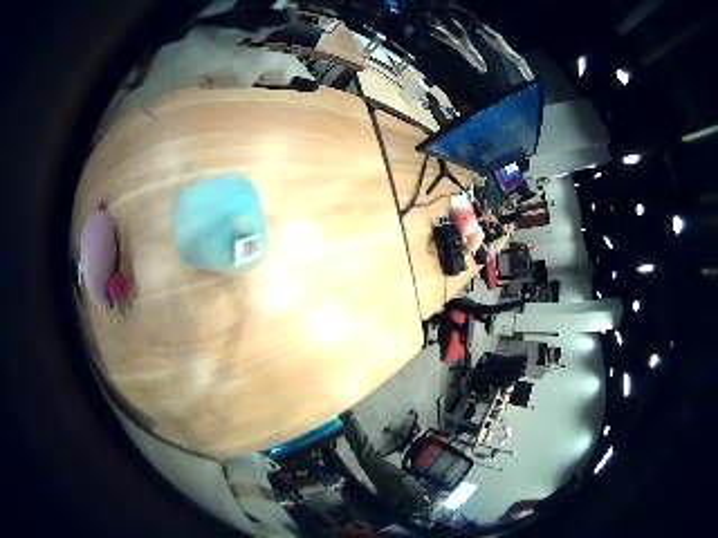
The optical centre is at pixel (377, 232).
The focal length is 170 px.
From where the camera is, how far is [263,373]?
0.186 m

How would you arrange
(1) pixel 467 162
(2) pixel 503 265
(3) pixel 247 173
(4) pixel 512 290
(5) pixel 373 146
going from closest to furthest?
(3) pixel 247 173, (5) pixel 373 146, (1) pixel 467 162, (4) pixel 512 290, (2) pixel 503 265

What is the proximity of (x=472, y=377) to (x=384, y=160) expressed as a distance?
2.695m

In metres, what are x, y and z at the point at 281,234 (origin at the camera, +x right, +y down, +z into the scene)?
(-0.146, -0.019, 0.243)

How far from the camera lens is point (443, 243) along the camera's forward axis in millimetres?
573

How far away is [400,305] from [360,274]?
5.43 inches

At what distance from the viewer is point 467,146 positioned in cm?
42.9

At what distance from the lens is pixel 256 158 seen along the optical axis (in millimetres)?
223

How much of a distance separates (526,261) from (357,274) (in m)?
5.925

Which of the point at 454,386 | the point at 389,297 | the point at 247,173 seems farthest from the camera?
the point at 454,386

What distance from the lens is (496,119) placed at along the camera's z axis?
285 millimetres

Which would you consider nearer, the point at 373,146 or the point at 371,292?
the point at 371,292

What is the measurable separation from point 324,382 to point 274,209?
31.4 cm

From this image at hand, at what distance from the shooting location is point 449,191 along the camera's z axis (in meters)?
0.753

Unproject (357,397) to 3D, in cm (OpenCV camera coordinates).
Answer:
(-3.5, 32.4, 27.6)

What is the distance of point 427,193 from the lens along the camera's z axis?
23.89 inches

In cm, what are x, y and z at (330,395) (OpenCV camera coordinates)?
(-8.2, 28.6, 24.4)

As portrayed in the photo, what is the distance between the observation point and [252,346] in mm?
188

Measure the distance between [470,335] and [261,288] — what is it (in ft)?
3.594

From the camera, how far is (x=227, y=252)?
0.439 feet

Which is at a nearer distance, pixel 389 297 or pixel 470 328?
pixel 389 297

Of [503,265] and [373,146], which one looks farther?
[503,265]

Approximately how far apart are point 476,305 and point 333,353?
105.2cm
